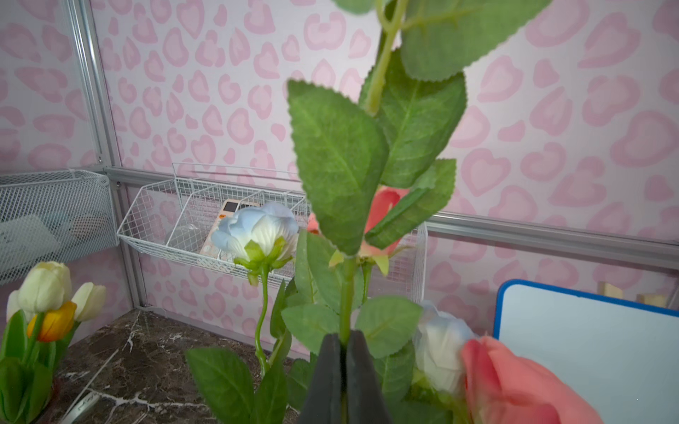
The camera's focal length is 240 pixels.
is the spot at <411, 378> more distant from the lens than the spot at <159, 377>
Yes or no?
No.

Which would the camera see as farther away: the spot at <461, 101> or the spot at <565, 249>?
spot at <565, 249>

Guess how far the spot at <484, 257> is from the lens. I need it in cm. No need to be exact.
44

